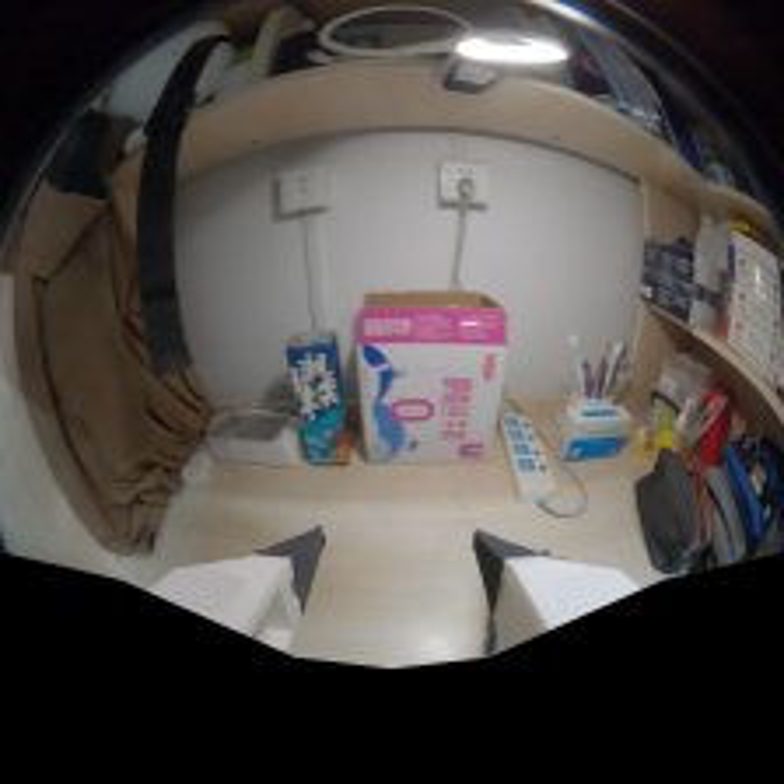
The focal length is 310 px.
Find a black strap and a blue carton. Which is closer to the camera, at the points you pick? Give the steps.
Black strap: at (166, 344), depth ≈ 26.0 cm
Blue carton: at (313, 362), depth ≈ 44.1 cm
Depths: 26.0 < 44.1
Answer: black strap
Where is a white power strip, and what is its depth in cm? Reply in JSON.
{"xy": [533, 474], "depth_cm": 45.6}
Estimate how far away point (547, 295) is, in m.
0.564
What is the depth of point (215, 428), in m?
0.554
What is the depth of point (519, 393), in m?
0.682
